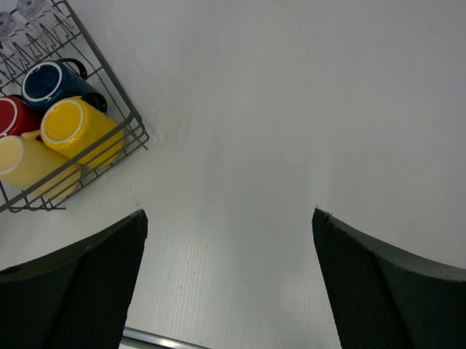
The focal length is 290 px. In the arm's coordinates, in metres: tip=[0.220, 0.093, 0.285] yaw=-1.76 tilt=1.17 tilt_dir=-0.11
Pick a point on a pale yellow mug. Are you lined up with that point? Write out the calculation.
Pale yellow mug: pixel (26, 160)
Going straight down, the gripper lands at: (265, 244)
Gap right in the image ≈ -0.306 m
Gap up in the image ≈ 0.109 m
Image right, in the arm's axes = (cos(yaw), sin(yaw)) = (cos(-1.76), sin(-1.76)) = (-0.188, -0.982)
Image up, in the arm's axes = (-sin(yaw), cos(yaw)) = (0.982, -0.188)
Move = gap right × image right + gap up × image up = -0.306 × (-0.188, -0.982) + 0.109 × (0.982, -0.188) = (0.165, 0.280) m
New position = tip + move = (0.220, 0.093) + (0.165, 0.280) = (0.385, 0.373) m
Length of the move = √(0.165² + 0.280²) = 0.325 m
Lined up (within 0.02 m)? 0.325 ≥ 0.02, so no
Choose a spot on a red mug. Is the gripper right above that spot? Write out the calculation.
Red mug: pixel (20, 119)
Going straight down, the gripper lands at: (265, 244)
Gap right in the image ≈ -0.347 m
Gap up in the image ≈ 0.182 m
Image right, in the arm's axes = (cos(yaw), sin(yaw)) = (cos(-1.76), sin(-1.76)) = (-0.188, -0.982)
Image up, in the arm's axes = (-sin(yaw), cos(yaw)) = (0.982, -0.188)
Move = gap right × image right + gap up × image up = -0.347 × (-0.188, -0.982) + 0.182 × (0.982, -0.188) = (0.244, 0.307) m
New position = tip + move = (0.220, 0.093) + (0.244, 0.307) = (0.464, 0.400) m
Length of the move = √(0.244² + 0.307²) = 0.392 m
Lined up (within 0.02 m)? 0.392 ≥ 0.02, so no
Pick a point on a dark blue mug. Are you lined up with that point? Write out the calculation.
Dark blue mug: pixel (51, 81)
Going straight down, the gripper lands at: (265, 244)
Gap right in the image ≈ -0.305 m
Gap up in the image ≈ 0.241 m
Image right, in the arm's axes = (cos(yaw), sin(yaw)) = (cos(-1.76), sin(-1.76)) = (-0.188, -0.982)
Image up, in the arm's axes = (-sin(yaw), cos(yaw)) = (0.982, -0.188)
Move = gap right × image right + gap up × image up = -0.305 × (-0.188, -0.982) + 0.241 × (0.982, -0.188) = (0.294, 0.254) m
New position = tip + move = (0.220, 0.093) + (0.294, 0.254) = (0.514, 0.347) m
Length of the move = √(0.294² + 0.254²) = 0.389 m
Lined up (within 0.02 m)? 0.389 ≥ 0.02, so no
